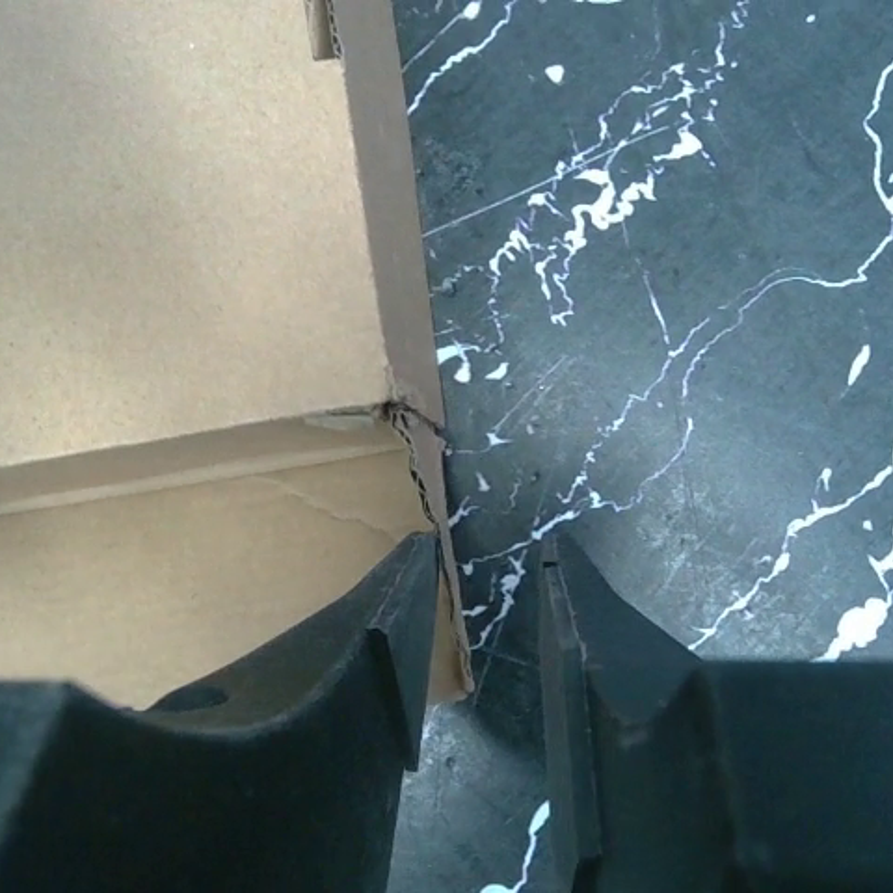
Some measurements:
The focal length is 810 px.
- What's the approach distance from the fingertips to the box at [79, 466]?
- around 1.2cm
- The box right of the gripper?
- no
